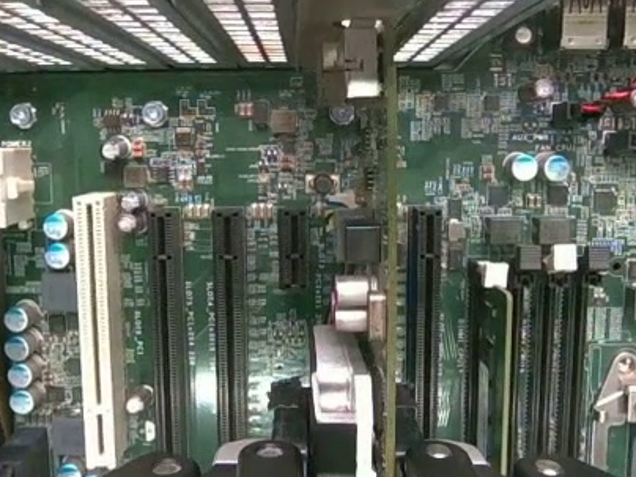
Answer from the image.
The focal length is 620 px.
Relative to the camera, is the case near 115,18 nearer than point 70,232? Write 1 for yes and 0 for no. 1
Would you say point 214,402 or point 419,35 is farther from the camera? Reply in plain English. It's point 214,402.
How far is it from the case near 115,18 over to point 578,60? Use cm. Reply in plain English. Somewhere around 14.2 cm.
